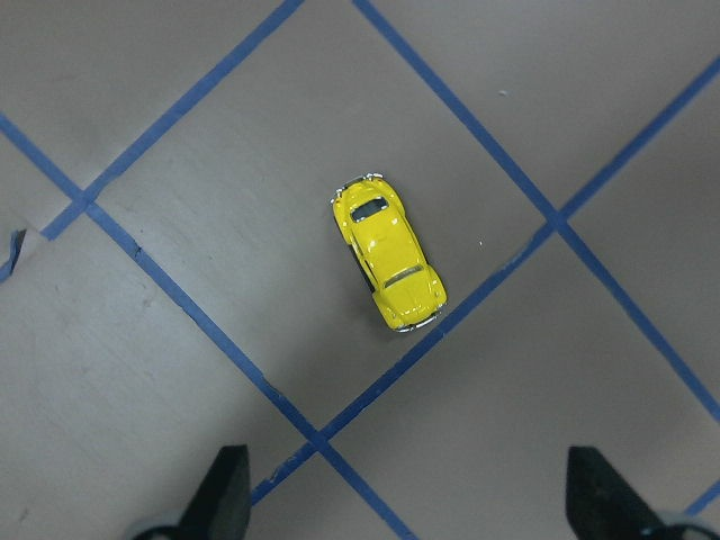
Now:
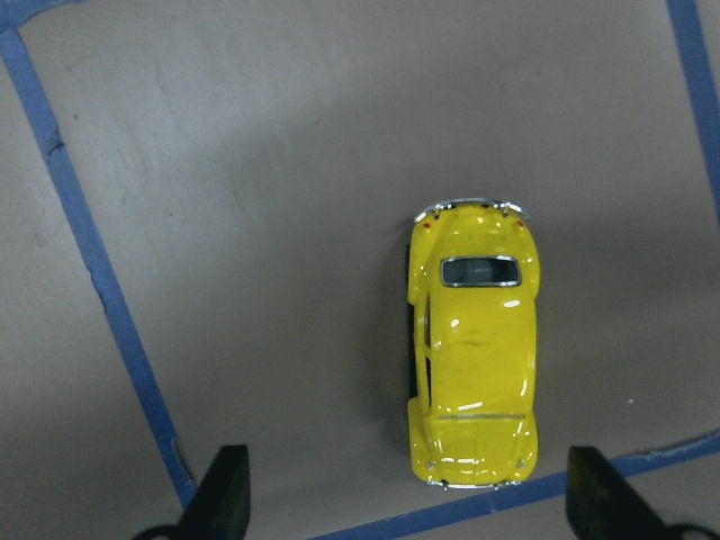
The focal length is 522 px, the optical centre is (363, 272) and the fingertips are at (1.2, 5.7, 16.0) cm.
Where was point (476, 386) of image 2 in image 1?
[391, 260]
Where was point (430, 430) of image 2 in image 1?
[385, 297]
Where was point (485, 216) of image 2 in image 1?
[362, 184]
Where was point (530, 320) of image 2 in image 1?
[401, 218]
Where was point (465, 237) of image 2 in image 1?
[356, 198]
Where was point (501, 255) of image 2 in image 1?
[377, 197]
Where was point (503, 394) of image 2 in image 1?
[406, 258]
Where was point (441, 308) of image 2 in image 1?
[359, 233]
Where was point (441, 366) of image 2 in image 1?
[372, 260]
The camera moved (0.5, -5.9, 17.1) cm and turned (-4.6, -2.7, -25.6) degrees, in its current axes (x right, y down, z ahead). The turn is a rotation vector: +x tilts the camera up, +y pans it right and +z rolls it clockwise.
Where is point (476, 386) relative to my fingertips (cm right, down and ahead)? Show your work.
Same point in image 1: (391, 260)
Lens distortion: small
With the camera's turn undone = (391, 260) rotated by (4.6, 2.7, 25.6) degrees = (427, 238)
Parallax in y = 238 - 386 = -148 px
Pixels from centre = 238 - 272 = -34 px
Depth = (focal length * move down - pixels from centre * move ahead) / parallax = (522 * (-5.9) - (-34) * 17.1) / (-148) = (-3079.8 - (-581.4)) / (-148) = -2498.4 / (-148) = 16.9 cm
Right of the camera = (x - centre x) * depth / focal length = (476 - 363) * 16.9 / 522 = 3.7 cm
Down from the camera = (y - centre y) * depth / focal length = (386 - 272) * 16.9 / 522 = 3.7 cm
Offset = (right, down, depth) - fingertips = (3.7, 3.7, 16.9) - (1.2, 5.7, 16.0) = (2.5, -2.0, 0.9) cm
Between the fingers? no
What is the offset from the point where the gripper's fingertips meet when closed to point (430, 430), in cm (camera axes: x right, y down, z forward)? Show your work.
Same point in image 1: (385, 297)
Lens distortion: small
With the camera's turn undone = (385, 297) rotated by (4.6, 2.7, 25.6) degrees = (405, 269)
Parallax in y = 269 - 430 = -161 px
Pixels from centre = 269 - 272 = -3 px
Depth = (focal length * move down - pixels from centre * move ahead) / parallax = (522 * (-5.9) - (-3) * 17.1) / (-161) = (-3079.8 - (-51.3)) / (-161) = -3028.5 / (-161) = 18.8 cm
Right of the camera = (x - centre x) * depth / focal length = (430 - 363) * 18.8 / 522 = 2.4 cm
Down from the camera = (y - centre y) * depth / focal length = (430 - 272) * 18.8 / 522 = 5.7 cm
Offset = (right, down, depth) - fingertips = (2.4, 5.7, 18.8) - (1.2, 5.7, 16.0) = (1.2, 0.0, 2.8) cm
Between the fingers? no
